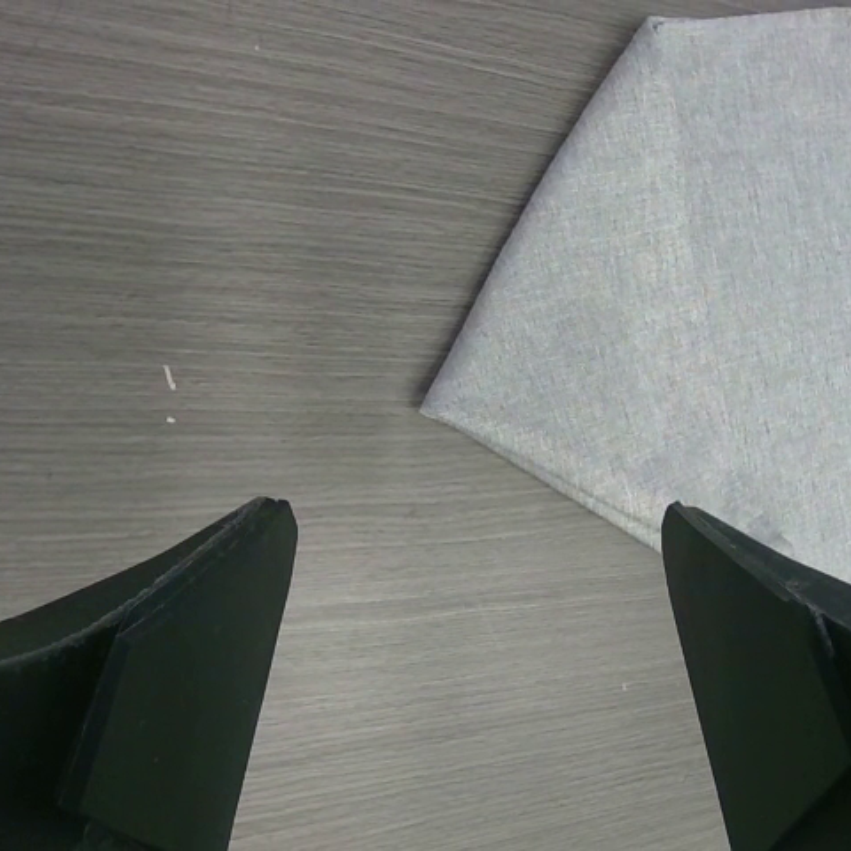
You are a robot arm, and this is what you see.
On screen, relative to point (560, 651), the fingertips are higher.
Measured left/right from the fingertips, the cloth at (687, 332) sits 0.111 m to the right.
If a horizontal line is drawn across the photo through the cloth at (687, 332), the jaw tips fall below it.
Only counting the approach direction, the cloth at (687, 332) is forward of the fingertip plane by 0.200 m.
